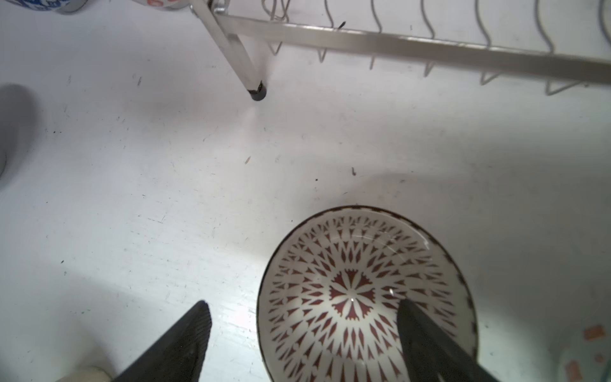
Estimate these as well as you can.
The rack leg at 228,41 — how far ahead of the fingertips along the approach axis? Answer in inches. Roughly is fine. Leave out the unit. 4
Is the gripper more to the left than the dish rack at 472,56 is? Yes.
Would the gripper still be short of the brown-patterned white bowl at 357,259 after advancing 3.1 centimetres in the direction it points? Yes.
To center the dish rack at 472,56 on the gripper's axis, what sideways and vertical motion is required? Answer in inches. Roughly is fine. right: 3; up: 4
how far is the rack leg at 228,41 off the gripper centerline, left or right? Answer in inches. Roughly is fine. left: 2
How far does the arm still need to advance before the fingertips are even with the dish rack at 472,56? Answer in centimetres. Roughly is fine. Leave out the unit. 6
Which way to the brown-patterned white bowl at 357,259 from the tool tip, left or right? right
